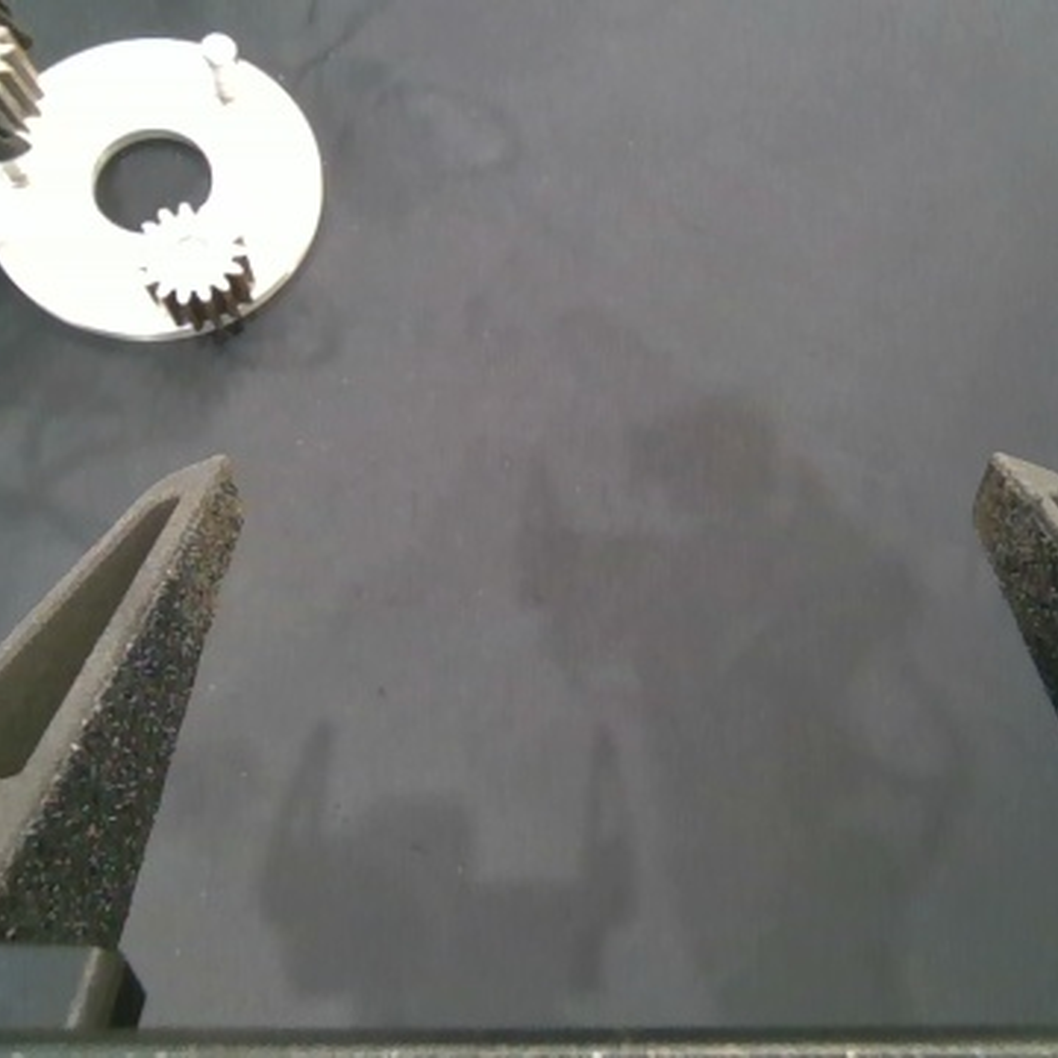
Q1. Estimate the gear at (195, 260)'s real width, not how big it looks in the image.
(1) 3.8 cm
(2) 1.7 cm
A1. 1

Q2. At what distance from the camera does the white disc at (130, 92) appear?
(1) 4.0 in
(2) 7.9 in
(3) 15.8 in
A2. 3

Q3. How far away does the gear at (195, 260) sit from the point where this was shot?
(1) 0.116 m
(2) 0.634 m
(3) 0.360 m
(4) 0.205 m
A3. 3

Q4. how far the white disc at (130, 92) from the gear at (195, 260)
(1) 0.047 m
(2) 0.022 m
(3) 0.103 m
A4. 3

